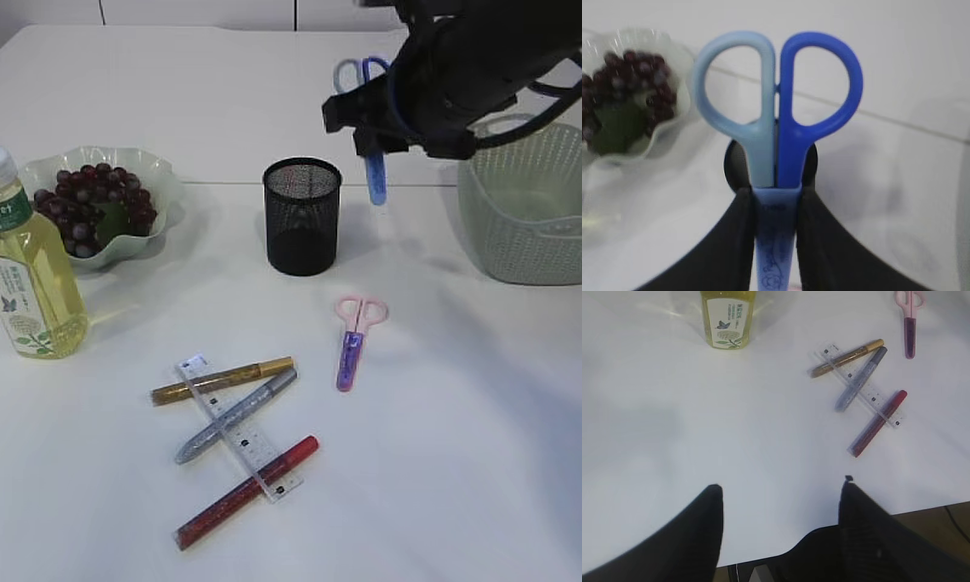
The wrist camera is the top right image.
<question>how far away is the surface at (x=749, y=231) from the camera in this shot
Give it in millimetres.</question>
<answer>Roughly 97 millimetres</answer>
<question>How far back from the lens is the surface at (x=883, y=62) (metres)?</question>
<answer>Roughly 0.428 metres</answer>
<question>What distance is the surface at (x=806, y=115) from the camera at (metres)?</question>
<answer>Roughly 0.402 metres</answer>
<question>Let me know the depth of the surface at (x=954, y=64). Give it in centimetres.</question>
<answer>Roughly 41.2 centimetres</answer>
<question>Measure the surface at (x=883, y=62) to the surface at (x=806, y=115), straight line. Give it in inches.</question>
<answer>Roughly 5.5 inches</answer>
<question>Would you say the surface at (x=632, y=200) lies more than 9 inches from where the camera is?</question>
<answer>Yes</answer>
